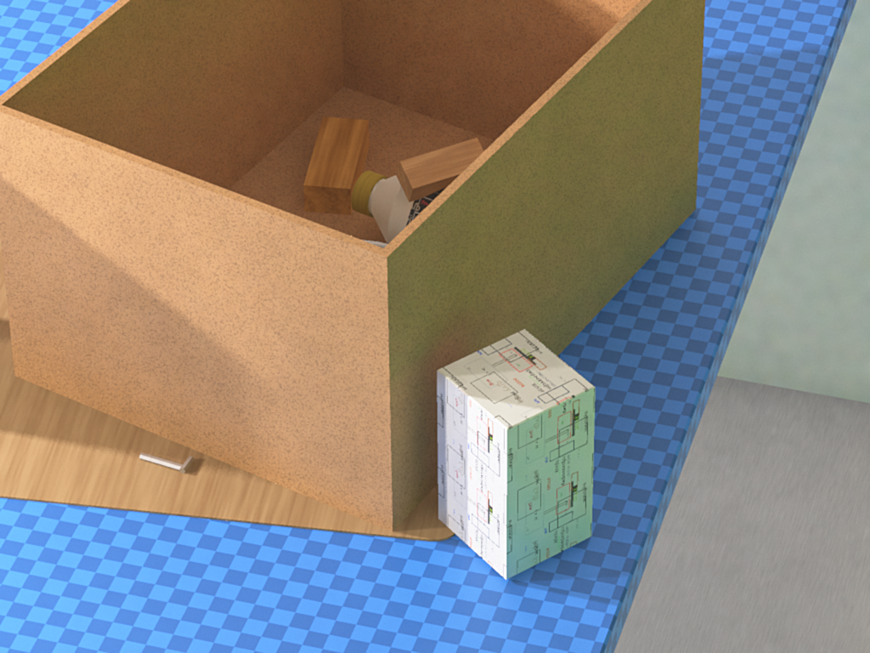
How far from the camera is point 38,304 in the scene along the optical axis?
7.864 ft

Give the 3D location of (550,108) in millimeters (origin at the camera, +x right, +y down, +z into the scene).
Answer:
(73, -138, 2321)

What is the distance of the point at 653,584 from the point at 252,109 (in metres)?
0.909

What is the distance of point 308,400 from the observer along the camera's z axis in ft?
7.550

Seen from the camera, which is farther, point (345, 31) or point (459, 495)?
point (345, 31)

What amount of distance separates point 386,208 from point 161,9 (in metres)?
0.208

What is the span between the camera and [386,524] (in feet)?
7.633

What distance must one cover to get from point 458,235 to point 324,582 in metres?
0.234

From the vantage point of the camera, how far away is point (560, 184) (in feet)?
7.789

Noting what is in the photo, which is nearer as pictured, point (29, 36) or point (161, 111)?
point (161, 111)

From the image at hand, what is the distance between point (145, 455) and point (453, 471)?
21.8cm

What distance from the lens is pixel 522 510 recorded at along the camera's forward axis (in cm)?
226.4

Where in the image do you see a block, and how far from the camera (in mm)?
(336, 165), 2592 mm

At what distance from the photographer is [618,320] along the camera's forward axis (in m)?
2.496

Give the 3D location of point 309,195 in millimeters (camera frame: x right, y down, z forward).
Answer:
(-88, -92, 2579)

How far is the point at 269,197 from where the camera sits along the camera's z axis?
2.601 m

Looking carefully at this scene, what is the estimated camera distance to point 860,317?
11.455 feet
